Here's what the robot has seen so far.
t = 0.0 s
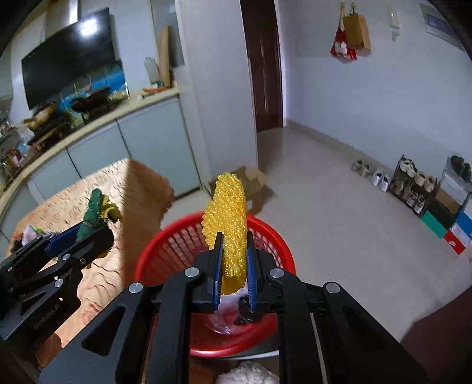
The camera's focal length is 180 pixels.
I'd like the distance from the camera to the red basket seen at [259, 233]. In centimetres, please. 24.7 centimetres.
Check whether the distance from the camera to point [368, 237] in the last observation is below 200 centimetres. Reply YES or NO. YES.
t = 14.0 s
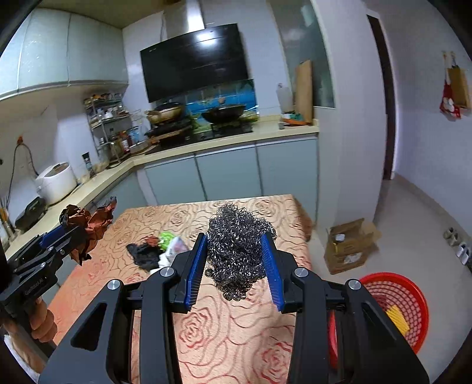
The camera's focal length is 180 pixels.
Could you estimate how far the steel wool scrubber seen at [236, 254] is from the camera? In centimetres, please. 10.4 centimetres.
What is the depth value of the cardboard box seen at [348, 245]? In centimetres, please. 81.9 centimetres.
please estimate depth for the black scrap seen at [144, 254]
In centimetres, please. 34.6 centimetres.
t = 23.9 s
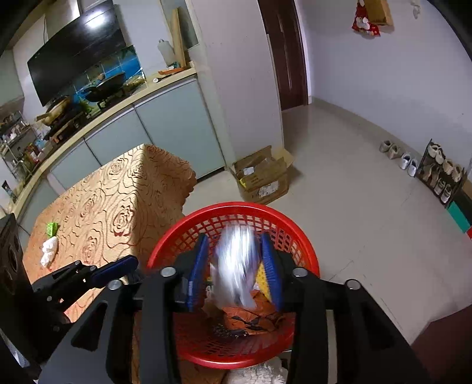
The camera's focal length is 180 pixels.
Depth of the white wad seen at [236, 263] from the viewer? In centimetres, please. 10.2 centimetres.
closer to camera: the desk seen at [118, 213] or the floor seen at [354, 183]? The desk.
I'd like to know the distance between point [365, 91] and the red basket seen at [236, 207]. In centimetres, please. 178.9 centimetres.
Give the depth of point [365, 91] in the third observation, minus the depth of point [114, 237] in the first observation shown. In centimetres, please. 90.2 centimetres.
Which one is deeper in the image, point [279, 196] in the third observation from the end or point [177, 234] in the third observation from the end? Point [279, 196] in the third observation from the end.
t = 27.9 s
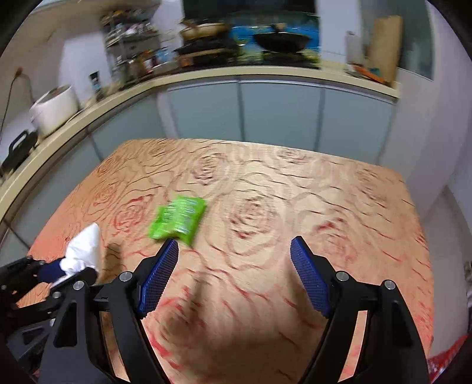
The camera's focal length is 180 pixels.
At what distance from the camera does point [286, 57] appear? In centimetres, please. 74.3 centimetres.
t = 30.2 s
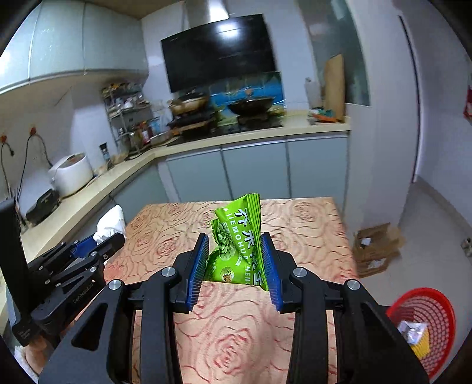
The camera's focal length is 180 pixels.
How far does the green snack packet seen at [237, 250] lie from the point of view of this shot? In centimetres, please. 11.5 centimetres.
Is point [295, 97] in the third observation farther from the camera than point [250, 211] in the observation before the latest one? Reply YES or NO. YES.
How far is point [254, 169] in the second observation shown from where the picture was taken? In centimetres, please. 106.7 centimetres.
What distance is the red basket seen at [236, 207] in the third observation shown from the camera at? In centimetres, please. 23.9 centimetres.
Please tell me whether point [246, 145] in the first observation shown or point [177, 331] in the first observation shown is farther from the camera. Point [246, 145] in the first observation shown.
